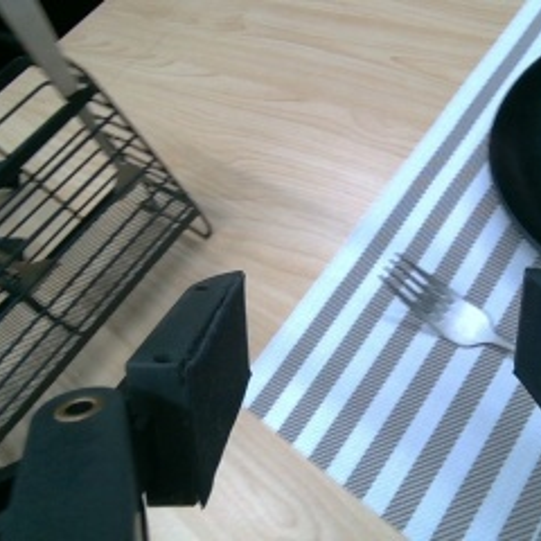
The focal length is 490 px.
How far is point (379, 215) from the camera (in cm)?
30.6
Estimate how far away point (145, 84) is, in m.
0.463
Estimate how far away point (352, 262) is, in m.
0.295
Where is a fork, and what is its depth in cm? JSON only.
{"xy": [442, 307], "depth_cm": 26.2}
